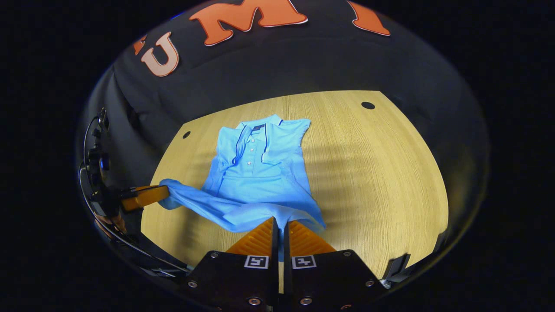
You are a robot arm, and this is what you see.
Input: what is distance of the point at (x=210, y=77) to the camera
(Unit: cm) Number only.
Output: 43.8
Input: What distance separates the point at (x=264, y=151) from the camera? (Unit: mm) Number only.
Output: 370
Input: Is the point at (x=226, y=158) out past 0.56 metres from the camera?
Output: No.
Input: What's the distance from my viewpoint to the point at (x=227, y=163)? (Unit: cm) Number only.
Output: 36.6
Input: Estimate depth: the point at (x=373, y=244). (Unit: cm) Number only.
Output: 16.8
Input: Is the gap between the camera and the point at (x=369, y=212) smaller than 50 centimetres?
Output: Yes.
